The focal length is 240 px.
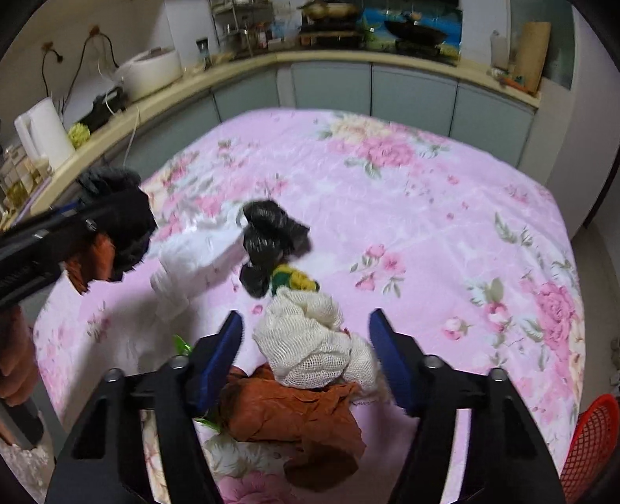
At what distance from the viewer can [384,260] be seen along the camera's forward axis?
7.97 inches

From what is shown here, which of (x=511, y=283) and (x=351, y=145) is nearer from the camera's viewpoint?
(x=511, y=283)

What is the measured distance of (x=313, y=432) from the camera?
0.068 metres

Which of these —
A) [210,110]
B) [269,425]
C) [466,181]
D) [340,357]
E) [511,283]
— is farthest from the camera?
[210,110]

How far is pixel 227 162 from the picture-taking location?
1.065 ft

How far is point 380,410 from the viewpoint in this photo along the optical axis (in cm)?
12.8

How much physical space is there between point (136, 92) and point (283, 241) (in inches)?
41.25

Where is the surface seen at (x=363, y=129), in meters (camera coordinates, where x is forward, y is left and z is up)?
(0.347, -0.086, 0.196)

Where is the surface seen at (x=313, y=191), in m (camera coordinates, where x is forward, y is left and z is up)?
(0.266, -0.004, 0.068)

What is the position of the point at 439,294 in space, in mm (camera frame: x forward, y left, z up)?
(176, -106, -34)

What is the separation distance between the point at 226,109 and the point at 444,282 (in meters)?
0.862

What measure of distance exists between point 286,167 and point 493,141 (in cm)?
101.8

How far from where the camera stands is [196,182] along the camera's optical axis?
0.998 feet

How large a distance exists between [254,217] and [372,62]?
3.195ft

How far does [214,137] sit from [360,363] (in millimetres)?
427

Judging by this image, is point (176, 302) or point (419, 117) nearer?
point (176, 302)

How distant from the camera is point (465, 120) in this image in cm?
75.4

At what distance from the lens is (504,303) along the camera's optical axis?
0.158 metres

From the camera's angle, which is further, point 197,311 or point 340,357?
point 197,311

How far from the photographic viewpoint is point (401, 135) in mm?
330

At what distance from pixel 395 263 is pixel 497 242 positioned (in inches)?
4.97

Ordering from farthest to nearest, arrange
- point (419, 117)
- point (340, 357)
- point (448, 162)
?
point (419, 117)
point (448, 162)
point (340, 357)

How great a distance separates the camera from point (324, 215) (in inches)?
9.52
